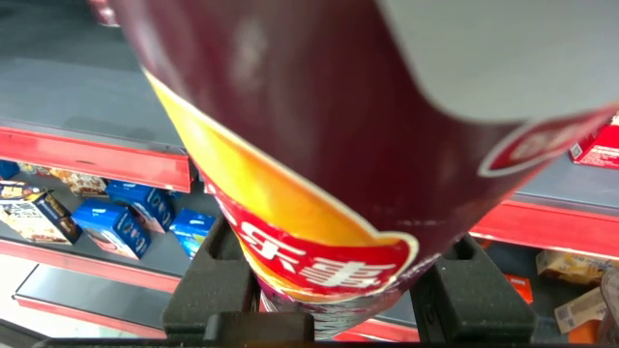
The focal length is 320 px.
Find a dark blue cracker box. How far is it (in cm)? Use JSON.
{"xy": [103, 218], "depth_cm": 61.1}
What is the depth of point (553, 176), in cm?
28.8
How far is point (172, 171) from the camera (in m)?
0.339
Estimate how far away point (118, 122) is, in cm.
36.6
